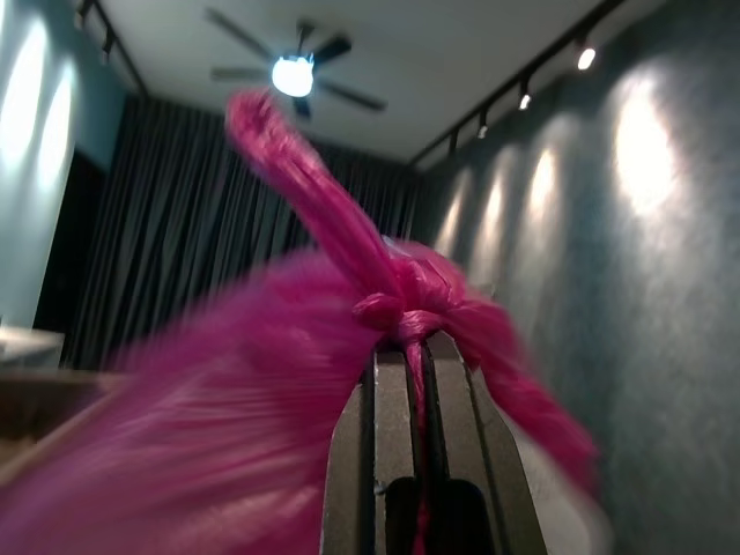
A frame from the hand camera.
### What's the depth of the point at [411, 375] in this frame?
That's 8.6 cm.

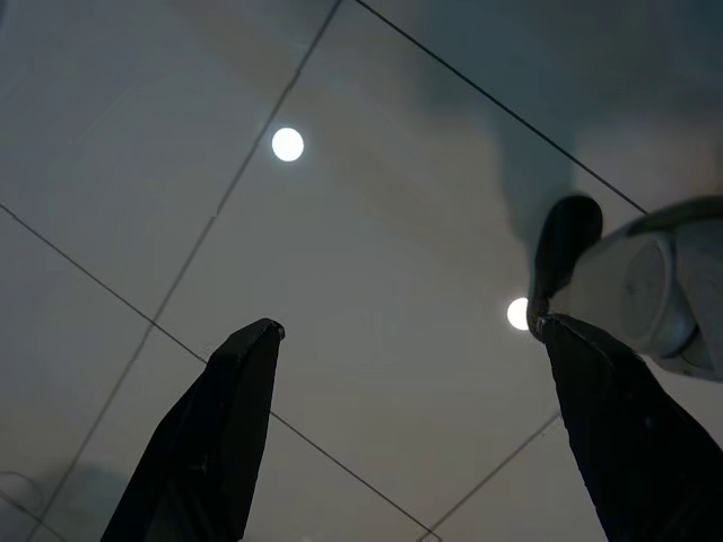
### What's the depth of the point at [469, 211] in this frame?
That's 61.6 cm.

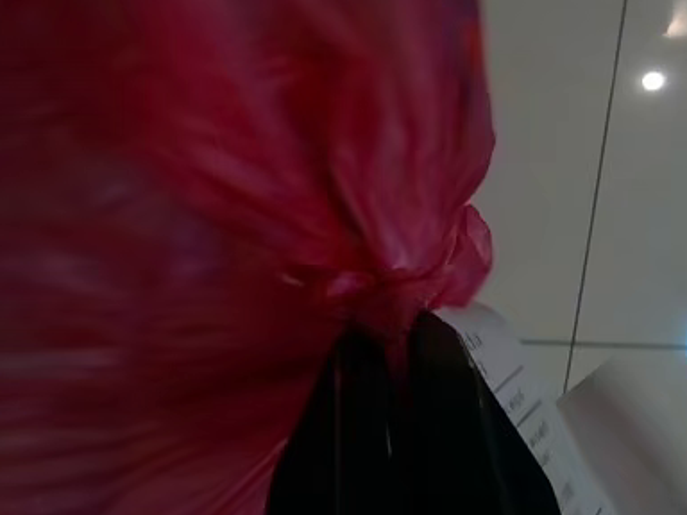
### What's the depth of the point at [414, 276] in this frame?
That's 10.7 cm.

